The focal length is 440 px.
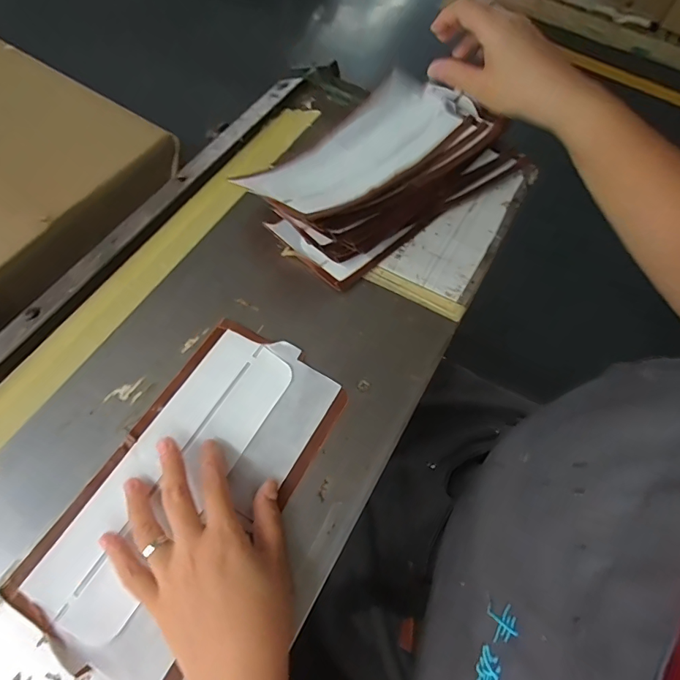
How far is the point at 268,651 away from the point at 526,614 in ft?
0.436

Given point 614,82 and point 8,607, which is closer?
point 8,607

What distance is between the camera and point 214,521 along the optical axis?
262mm

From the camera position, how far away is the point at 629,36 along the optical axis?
2077 millimetres

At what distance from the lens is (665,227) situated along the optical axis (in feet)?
1.063

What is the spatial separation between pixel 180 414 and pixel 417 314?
0.690 ft

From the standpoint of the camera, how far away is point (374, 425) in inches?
13.24

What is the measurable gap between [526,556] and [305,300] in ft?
0.817

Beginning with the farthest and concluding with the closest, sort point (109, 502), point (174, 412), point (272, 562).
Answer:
point (174, 412) > point (109, 502) > point (272, 562)

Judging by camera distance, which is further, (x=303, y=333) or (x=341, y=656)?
(x=341, y=656)

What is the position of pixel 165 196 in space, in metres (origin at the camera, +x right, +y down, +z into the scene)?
(-0.166, -0.137, 0.422)

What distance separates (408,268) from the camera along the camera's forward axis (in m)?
0.405

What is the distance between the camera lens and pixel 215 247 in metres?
0.409

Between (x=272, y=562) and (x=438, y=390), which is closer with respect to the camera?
(x=272, y=562)

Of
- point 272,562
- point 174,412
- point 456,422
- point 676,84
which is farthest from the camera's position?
point 676,84

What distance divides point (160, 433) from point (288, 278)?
16.6cm

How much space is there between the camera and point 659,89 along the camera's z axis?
6.852ft

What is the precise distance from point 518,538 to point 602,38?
2.807 meters

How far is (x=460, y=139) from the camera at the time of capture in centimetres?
42.6

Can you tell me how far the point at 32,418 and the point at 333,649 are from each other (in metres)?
0.346

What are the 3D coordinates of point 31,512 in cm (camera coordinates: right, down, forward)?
(-21.0, 11.7, 30.1)

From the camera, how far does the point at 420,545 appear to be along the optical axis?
41.0 cm

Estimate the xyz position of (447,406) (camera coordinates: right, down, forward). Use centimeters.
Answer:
(12.8, 7.9, 52.5)
